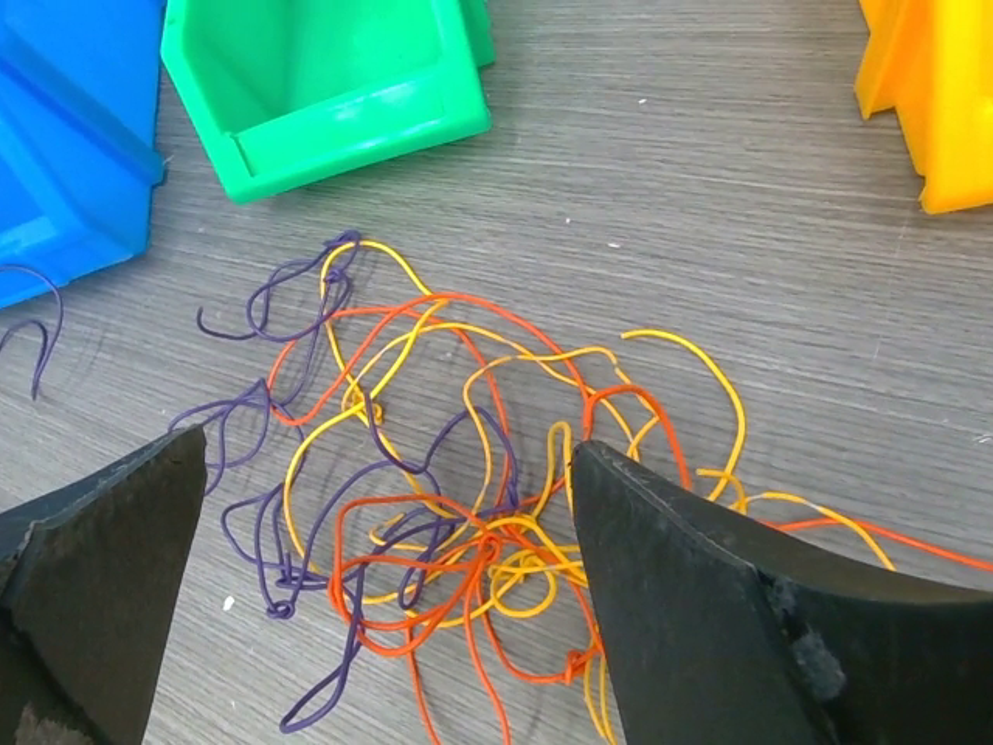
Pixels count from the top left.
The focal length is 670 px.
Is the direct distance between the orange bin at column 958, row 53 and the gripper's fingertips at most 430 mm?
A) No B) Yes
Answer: B
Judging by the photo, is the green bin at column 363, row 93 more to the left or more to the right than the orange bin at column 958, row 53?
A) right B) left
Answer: B
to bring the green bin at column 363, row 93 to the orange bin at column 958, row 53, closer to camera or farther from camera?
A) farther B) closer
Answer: B
